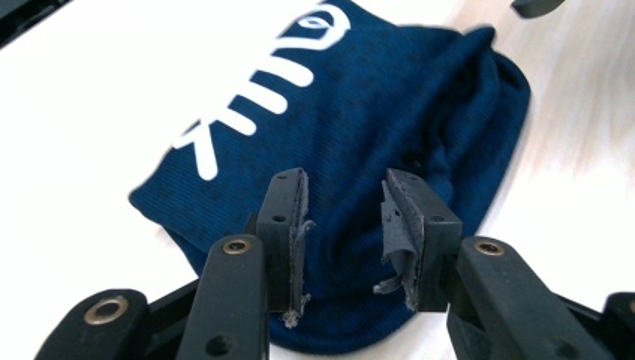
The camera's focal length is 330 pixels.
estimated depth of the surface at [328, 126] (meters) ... 0.164
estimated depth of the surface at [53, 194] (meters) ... 0.228
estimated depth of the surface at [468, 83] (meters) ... 0.177
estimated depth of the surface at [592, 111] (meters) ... 0.204
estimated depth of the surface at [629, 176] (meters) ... 0.179
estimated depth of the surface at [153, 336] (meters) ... 0.061
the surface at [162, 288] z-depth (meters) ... 0.182
